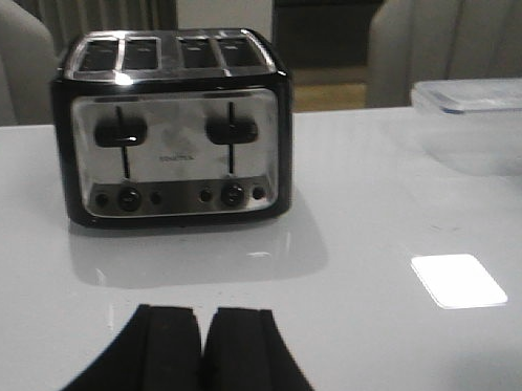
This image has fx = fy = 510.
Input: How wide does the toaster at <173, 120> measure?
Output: 0.247 m
